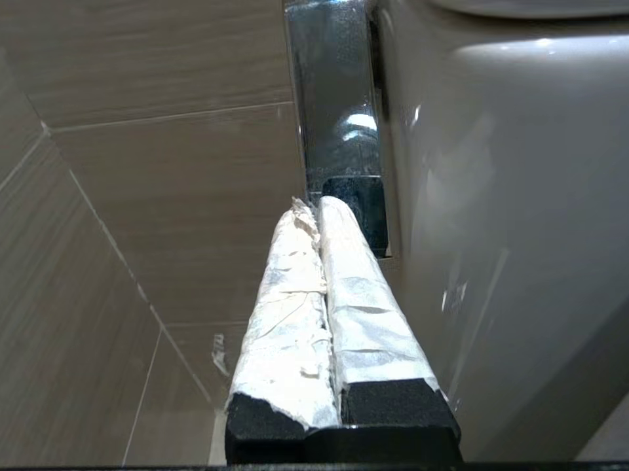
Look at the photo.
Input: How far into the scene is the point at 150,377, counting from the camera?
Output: 0.609 metres
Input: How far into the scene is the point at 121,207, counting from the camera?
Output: 0.504 metres
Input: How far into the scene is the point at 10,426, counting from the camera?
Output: 0.333 metres
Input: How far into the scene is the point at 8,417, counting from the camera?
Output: 0.332 metres
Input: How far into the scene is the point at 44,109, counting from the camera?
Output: 0.420 metres
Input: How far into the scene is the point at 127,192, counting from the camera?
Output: 0.491 metres
